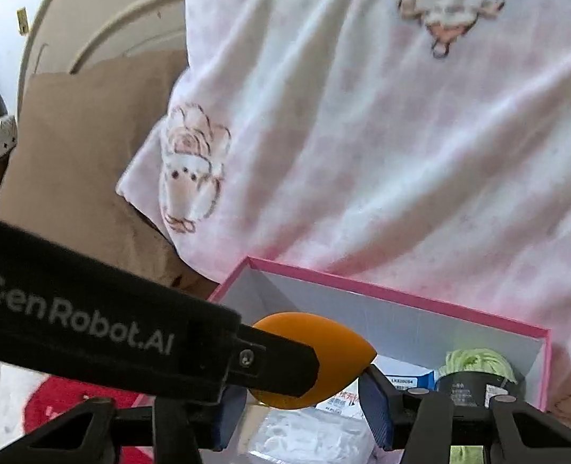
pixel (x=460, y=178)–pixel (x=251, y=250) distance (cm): 21.1
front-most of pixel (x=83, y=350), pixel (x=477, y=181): pixel (x=83, y=350)
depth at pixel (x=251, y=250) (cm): 39.6
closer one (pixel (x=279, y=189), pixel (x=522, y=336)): pixel (x=522, y=336)
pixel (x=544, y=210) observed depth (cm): 25.3
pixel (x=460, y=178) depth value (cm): 28.1
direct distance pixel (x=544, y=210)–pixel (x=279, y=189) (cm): 22.9
